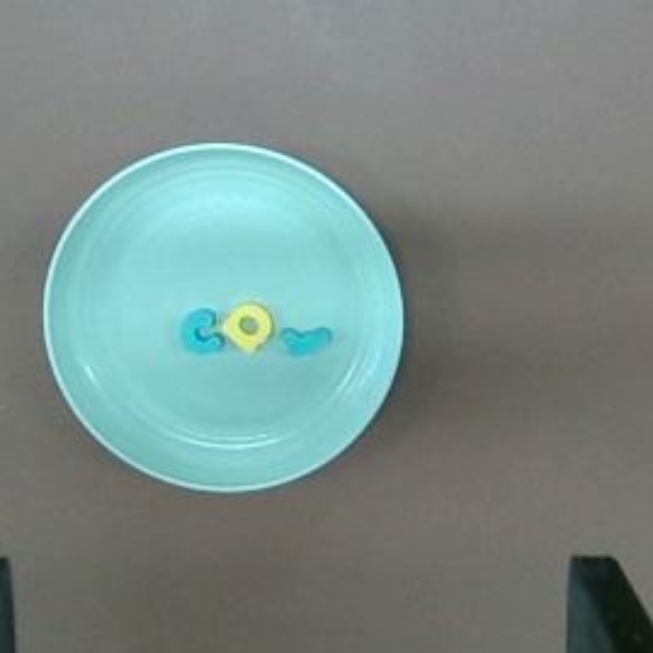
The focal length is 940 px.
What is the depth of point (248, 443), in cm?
54.2
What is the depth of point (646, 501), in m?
0.562
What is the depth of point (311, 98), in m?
0.525
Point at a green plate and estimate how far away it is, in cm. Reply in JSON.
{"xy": [217, 224], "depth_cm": 52.9}
